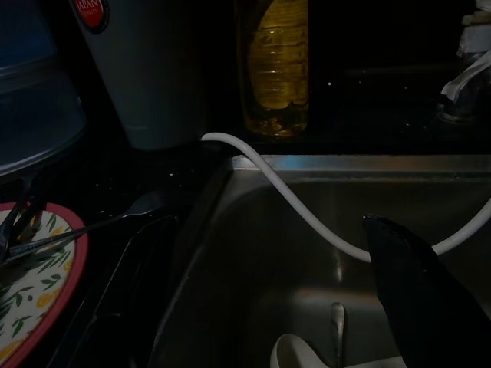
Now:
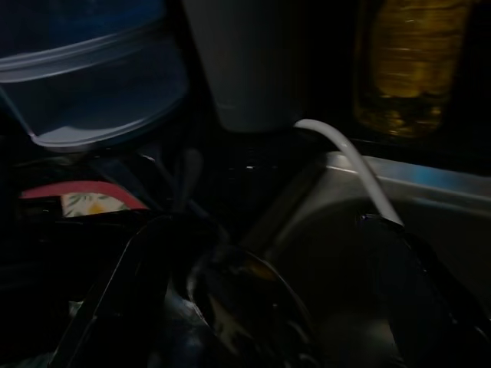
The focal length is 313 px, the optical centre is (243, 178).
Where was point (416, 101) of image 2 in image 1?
[288, 110]
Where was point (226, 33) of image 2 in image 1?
[133, 65]
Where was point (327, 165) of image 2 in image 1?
[234, 168]
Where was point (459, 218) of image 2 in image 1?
[332, 187]
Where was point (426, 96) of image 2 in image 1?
[294, 106]
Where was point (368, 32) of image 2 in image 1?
[246, 62]
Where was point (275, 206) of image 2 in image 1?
[201, 201]
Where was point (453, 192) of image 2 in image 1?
[325, 170]
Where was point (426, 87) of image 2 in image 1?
[292, 100]
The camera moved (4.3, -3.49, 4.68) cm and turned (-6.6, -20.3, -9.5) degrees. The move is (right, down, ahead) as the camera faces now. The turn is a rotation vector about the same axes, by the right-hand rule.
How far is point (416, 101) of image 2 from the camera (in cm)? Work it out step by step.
In image 1: (288, 110)
Lens distortion: small
With the camera's turn undone = (288, 110) rotated by (6.6, 20.3, 9.5) degrees = (433, 79)
Disparity in y = 79 - 101 = -22 px
Pixels from centre = 79 - 178 = -99 px
Depth = (focal length * move down - pixels from centre * move ahead) / disparity = (313 * (-3.49) - (-99) * 4.68) / (-22) = (-1092.37 - (-463.32)) / (-22) = -629.05 / (-22) = 28.6 cm
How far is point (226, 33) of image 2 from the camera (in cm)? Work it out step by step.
In image 1: (133, 65)
Lens distortion: small
With the camera's turn undone = (133, 65) rotated by (6.6, 20.3, 9.5) degrees = (268, 21)
Disparity in x = 268 - 226 = 42 px
Pixels from centre = 268 - 243 = 25 px
Depth = (focal length * move right - pixels from centre * move ahead) / disparity = (313 * 4.3 - 25 * 4.68) / 42 = (1345.9 - 117) / 42 = 1228.9 / 42 = 29.3 cm
